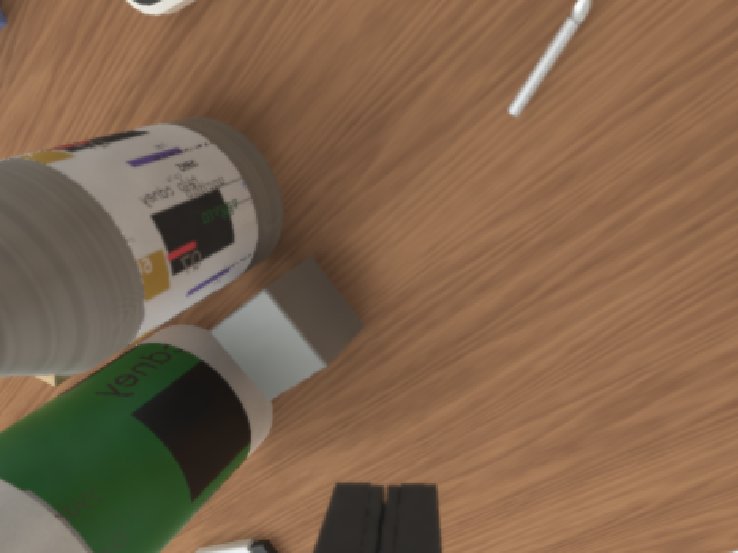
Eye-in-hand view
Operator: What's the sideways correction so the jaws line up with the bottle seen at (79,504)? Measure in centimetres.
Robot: 8.5 centimetres left.
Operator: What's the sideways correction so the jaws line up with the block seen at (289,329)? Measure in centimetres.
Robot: 3.4 centimetres left.
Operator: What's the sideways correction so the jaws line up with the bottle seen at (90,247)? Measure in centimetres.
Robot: 6.3 centimetres left.
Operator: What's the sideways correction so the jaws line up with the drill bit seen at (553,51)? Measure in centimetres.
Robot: 3.5 centimetres right.
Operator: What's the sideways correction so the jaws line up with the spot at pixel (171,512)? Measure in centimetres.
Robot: 7.3 centimetres left.
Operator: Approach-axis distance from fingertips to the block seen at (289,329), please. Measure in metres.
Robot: 0.072 metres.
